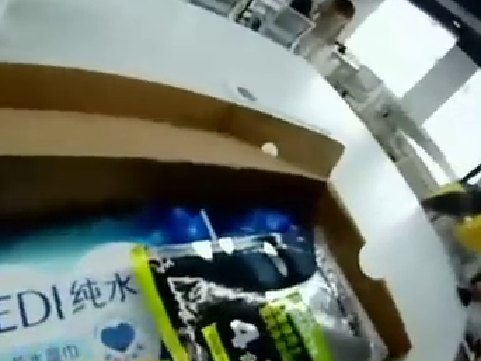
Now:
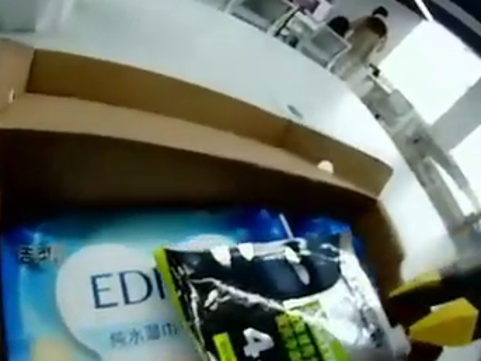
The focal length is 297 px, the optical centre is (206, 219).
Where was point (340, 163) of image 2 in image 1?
[285, 145]
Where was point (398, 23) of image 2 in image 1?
[364, 1]
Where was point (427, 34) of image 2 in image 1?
[393, 9]
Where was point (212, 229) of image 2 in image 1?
[118, 237]
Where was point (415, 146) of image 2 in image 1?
[385, 121]
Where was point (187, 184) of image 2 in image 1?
[81, 192]
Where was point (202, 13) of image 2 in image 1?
[150, 1]
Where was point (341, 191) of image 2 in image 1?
[279, 178]
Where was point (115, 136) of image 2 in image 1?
out of view
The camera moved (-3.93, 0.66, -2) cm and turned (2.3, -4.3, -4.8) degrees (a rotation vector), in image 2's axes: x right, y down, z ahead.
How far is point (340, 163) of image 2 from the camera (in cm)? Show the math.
Match in image 1: (285, 145)
Lens distortion: too large to triangulate
Estimated depth ≈ 28.9 cm
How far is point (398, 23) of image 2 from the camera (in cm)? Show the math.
Match in image 1: (364, 1)
Lens distortion: too large to triangulate
Estimated depth ≈ 380.9 cm
